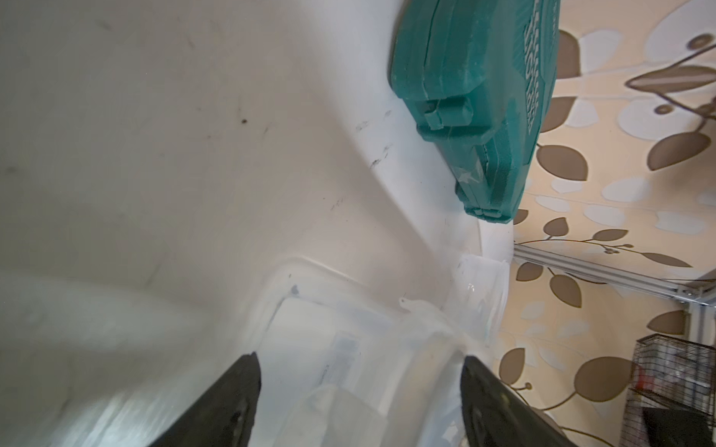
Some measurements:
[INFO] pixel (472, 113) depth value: 5.9 inches.
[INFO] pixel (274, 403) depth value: 5.4 inches.
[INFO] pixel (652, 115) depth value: 13.7 inches.
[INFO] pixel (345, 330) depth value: 6.8 inches.
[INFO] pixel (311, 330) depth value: 5.8 inches.
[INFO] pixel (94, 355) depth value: 3.0 inches.
